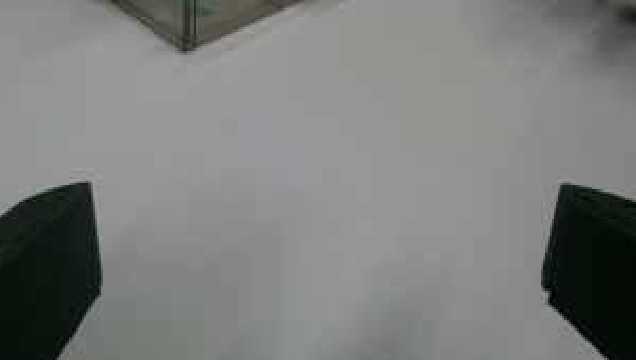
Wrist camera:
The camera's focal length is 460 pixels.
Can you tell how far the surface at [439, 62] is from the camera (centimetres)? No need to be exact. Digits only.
27
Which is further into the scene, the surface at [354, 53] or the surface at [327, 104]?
surface at [354, 53]
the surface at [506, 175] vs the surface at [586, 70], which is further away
surface at [586, 70]
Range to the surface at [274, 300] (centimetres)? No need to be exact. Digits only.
15
